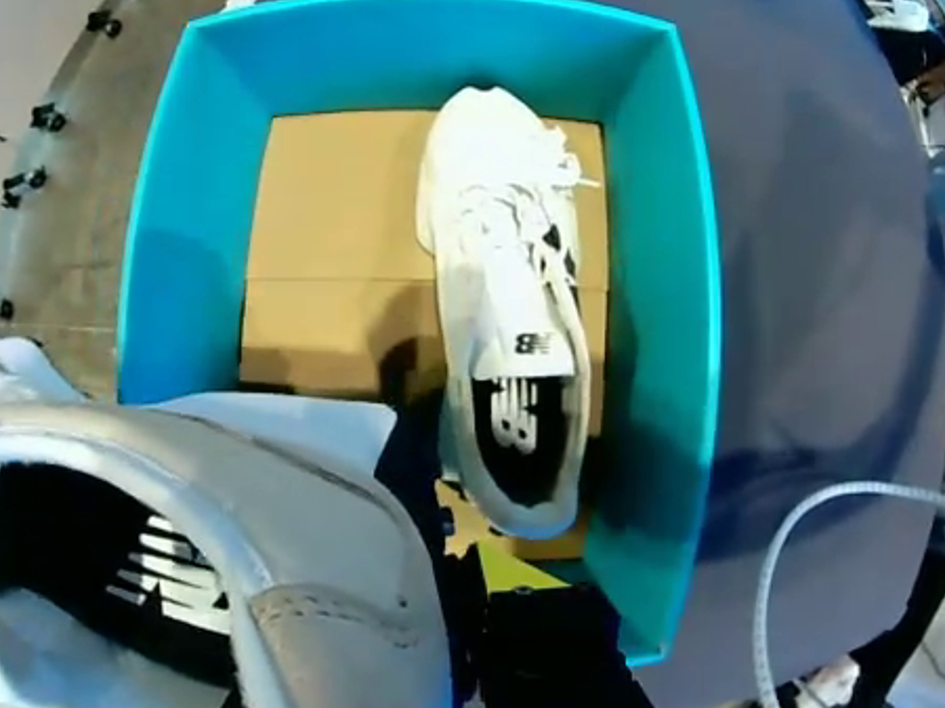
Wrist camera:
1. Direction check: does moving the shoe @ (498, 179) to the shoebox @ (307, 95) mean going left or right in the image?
left
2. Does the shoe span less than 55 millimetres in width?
no
